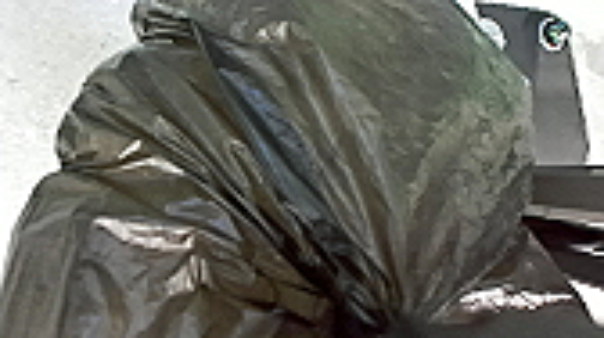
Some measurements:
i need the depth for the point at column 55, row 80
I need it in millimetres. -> The camera is 637 millimetres from the point at column 55, row 80.
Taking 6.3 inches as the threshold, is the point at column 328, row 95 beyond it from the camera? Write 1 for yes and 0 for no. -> 0
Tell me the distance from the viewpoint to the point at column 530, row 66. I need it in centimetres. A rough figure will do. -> Somewhere near 54 centimetres.
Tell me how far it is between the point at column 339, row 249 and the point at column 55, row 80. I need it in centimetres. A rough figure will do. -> Around 74 centimetres.
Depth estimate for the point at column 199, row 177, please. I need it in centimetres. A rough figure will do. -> Estimated at 13 centimetres.
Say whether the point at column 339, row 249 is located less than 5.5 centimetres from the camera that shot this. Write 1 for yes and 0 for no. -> 0
